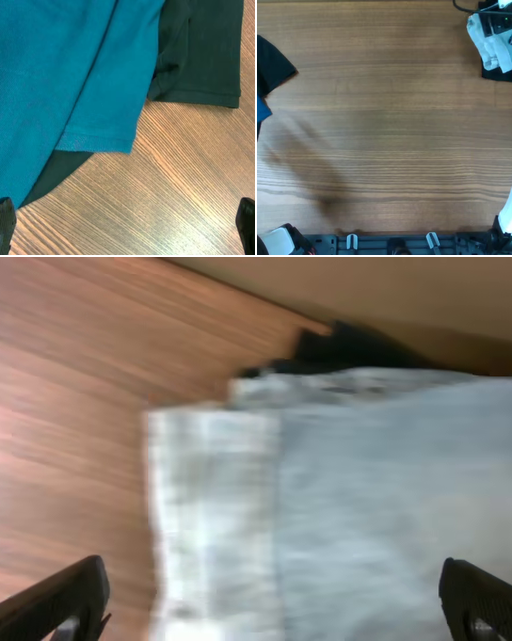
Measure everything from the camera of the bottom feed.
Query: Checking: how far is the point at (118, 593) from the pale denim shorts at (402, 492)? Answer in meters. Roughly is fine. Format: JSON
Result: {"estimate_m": 0.19}
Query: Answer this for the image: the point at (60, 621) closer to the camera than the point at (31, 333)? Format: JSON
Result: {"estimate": true}
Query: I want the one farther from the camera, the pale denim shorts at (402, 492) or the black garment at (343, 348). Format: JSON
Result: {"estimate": "black garment"}
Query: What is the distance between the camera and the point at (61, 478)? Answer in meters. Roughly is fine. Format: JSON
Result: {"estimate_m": 0.23}
